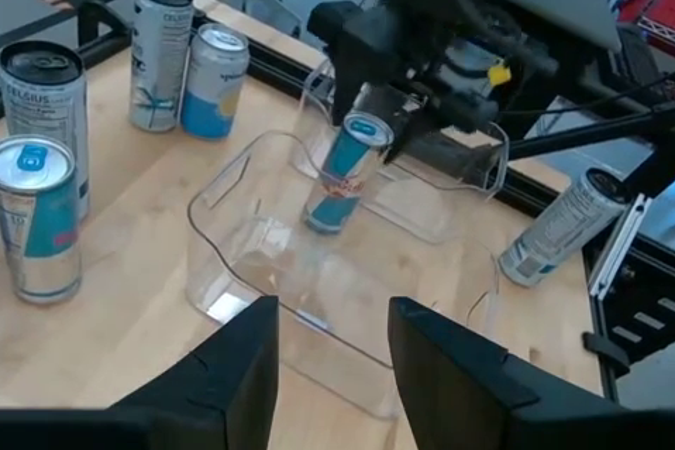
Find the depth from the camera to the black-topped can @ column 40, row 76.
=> About 31.6 centimetres
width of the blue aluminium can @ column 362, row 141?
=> About 4.8 centimetres
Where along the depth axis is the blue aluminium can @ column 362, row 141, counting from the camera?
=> About 44.6 centimetres
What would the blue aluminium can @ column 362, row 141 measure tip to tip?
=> About 14.0 centimetres
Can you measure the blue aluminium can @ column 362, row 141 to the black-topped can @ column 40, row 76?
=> About 27.6 centimetres
